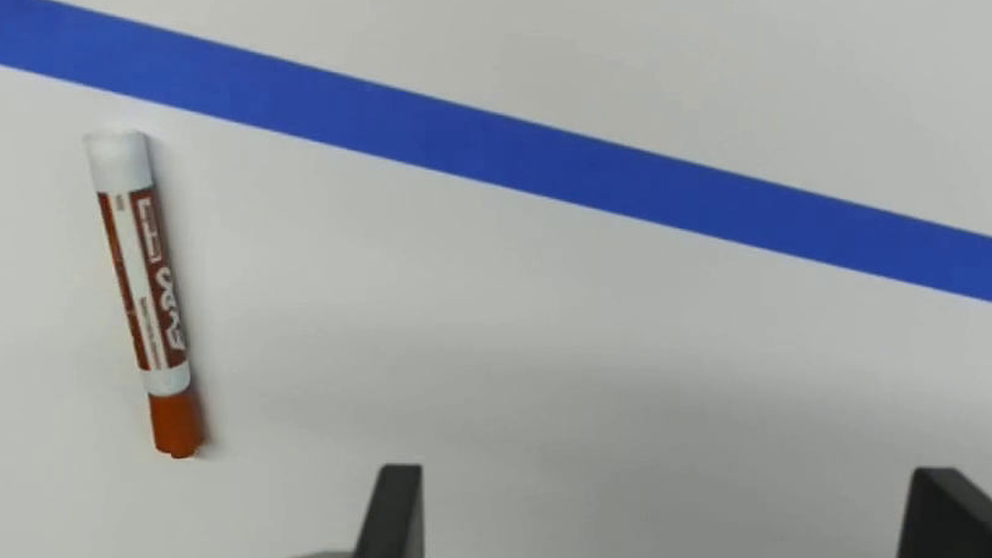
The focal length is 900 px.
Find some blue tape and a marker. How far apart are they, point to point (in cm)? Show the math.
Blue tape: pixel (484, 137), depth ~ 31.7 cm
Marker: pixel (147, 293), depth ~ 32.5 cm
Gap across the image ~ 13.4 cm
Depth gap = 32.5 - 31.7 = 0.8 cm
Straight-line distance = sqrt(gap across the image**2 + depth gap**2) = sqrt(13.4**2 + 0.8**2) = 13.4 cm
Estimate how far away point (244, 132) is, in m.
0.31
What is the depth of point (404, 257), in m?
0.34
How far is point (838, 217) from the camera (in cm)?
33.5
